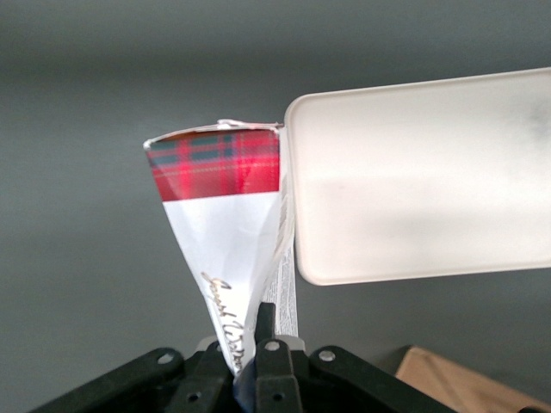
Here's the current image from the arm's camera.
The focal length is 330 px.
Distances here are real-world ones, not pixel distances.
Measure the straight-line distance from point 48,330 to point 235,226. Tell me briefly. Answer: They're about 0.567 m apart.
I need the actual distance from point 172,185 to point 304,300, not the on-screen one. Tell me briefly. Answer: Somewhere around 0.417 m.
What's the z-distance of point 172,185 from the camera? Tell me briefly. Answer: I'd estimate 0.104 m.
